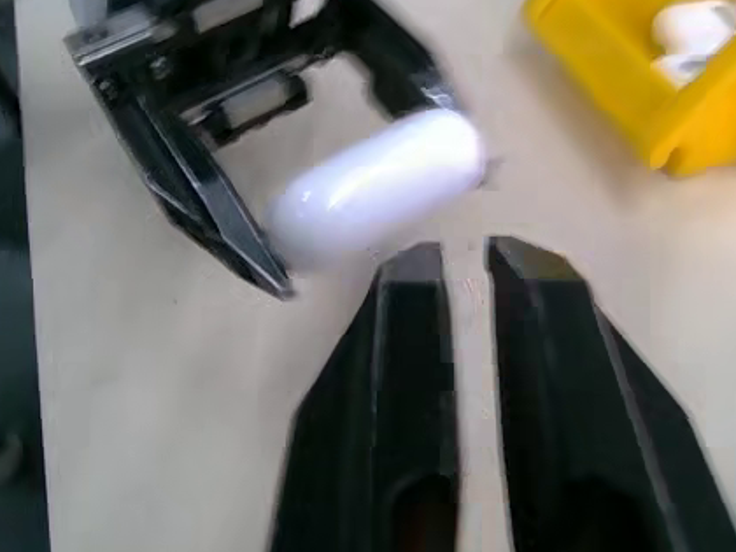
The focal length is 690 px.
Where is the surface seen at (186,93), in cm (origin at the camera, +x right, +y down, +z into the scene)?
(-5.4, -5.4, 20.7)

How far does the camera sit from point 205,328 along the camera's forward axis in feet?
0.90

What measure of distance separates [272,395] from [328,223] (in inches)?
4.78

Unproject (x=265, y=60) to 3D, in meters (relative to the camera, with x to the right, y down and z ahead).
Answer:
(-0.032, -0.068, 0.217)

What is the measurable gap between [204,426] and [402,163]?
0.464 ft

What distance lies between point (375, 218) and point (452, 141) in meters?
0.02

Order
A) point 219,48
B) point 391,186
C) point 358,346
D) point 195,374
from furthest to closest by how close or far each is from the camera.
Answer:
1. point 195,374
2. point 219,48
3. point 391,186
4. point 358,346

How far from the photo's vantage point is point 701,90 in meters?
0.24

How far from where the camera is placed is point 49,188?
1.133ft

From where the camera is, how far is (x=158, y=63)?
0.19 meters

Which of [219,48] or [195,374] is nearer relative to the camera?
[219,48]

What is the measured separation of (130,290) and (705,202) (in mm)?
242

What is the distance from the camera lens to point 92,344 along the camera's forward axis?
0.28 metres

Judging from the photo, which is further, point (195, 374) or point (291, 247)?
point (195, 374)

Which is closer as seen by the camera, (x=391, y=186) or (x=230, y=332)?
(x=391, y=186)

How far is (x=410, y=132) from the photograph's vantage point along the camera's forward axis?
0.15 meters

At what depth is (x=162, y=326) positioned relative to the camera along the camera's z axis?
10.92 inches

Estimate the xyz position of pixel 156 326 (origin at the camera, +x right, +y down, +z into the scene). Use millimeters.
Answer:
(-82, 20, 278)

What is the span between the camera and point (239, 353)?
0.26 m

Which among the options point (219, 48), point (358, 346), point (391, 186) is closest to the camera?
point (358, 346)

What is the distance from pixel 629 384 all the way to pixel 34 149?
0.37m

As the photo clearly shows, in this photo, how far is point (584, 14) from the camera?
11.69 inches

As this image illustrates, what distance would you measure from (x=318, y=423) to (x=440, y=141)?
9.1 centimetres
